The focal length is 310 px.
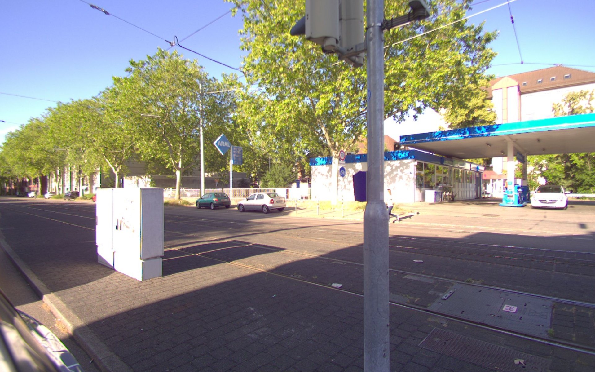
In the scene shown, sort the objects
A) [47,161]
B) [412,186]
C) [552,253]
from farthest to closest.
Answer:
[47,161], [412,186], [552,253]

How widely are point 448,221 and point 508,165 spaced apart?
145ft

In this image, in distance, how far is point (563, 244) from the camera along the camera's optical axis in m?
7.64

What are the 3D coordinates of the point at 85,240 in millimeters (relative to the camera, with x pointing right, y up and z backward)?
(-5823, -1518, -8669)

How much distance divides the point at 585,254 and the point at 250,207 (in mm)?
18425

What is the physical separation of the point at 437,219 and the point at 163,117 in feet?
87.4

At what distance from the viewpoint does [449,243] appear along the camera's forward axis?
25.3 feet

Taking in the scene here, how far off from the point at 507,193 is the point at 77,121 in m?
57.3

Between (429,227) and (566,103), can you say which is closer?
(429,227)

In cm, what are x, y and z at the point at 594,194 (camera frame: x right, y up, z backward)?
(3535, -109, -3627)

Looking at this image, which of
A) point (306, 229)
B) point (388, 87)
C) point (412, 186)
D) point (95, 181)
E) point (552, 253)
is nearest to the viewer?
point (388, 87)

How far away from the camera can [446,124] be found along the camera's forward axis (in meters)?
53.2

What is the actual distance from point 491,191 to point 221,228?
49433 millimetres

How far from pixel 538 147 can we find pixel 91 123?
46.8m

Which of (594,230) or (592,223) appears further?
(592,223)

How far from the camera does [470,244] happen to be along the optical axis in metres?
7.65

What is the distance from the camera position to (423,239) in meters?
8.36

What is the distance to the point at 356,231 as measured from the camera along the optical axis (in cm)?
1033

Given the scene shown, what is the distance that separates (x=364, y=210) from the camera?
19468 millimetres

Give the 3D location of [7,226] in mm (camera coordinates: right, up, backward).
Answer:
(-12024, -1694, -13042)

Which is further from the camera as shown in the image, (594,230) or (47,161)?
(47,161)

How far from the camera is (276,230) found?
405 inches

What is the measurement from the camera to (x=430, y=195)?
77.1ft
